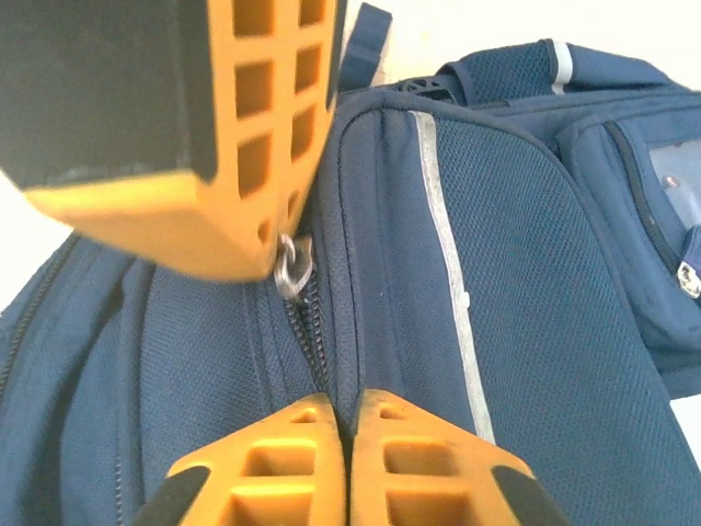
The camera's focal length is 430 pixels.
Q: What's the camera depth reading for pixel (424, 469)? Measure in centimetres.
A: 7 cm
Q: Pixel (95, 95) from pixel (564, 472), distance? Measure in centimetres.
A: 14 cm
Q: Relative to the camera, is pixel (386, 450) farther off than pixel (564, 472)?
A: No
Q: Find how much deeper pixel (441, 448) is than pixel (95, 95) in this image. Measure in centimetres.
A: 2 cm
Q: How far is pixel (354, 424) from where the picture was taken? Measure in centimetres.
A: 8 cm
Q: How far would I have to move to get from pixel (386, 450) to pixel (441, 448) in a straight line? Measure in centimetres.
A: 1 cm
